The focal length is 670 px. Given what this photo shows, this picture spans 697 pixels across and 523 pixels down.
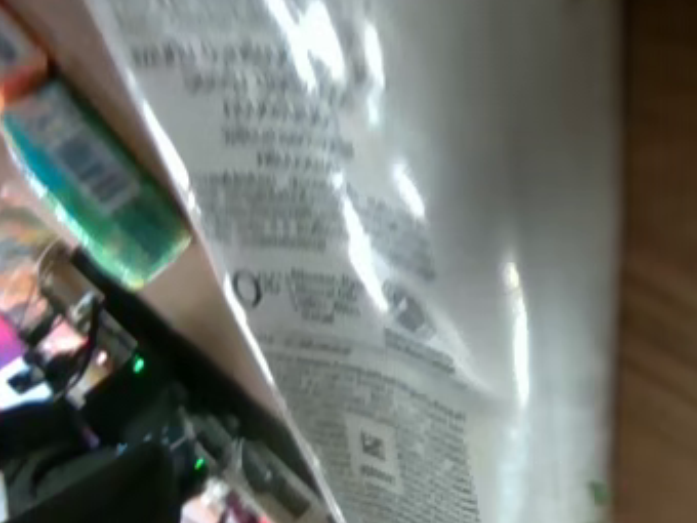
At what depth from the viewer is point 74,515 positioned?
0.08 metres

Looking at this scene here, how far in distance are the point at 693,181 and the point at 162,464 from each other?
3.11 inches

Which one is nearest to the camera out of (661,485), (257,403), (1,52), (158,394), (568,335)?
(568,335)

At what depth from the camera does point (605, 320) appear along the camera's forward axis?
0.09 metres

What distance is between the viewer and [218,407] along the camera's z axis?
56.9cm

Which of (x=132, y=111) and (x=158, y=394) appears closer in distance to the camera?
(x=132, y=111)

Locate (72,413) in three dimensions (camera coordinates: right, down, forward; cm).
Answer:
(-21.0, 11.7, 56.0)

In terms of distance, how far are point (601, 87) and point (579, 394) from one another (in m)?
0.05

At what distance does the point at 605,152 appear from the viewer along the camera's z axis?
0.07m

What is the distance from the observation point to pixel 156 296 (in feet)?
1.58

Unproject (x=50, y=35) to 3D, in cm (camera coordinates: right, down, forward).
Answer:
(-9.8, -7.5, 23.6)

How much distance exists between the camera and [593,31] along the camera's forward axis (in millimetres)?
63

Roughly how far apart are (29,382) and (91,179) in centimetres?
264.4

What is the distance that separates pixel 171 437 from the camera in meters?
0.61

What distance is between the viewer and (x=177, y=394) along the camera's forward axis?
590 mm

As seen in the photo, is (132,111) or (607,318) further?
(132,111)

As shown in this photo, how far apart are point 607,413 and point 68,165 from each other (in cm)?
21.1

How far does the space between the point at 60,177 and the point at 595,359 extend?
21.2cm

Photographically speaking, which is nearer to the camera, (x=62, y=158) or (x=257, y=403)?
(x=62, y=158)

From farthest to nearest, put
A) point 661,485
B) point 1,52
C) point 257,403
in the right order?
point 257,403, point 1,52, point 661,485

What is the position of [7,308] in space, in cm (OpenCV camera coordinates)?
(-118.5, 16.3, 257.2)

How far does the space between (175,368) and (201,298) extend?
25.6 cm

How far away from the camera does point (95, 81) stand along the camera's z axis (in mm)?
231
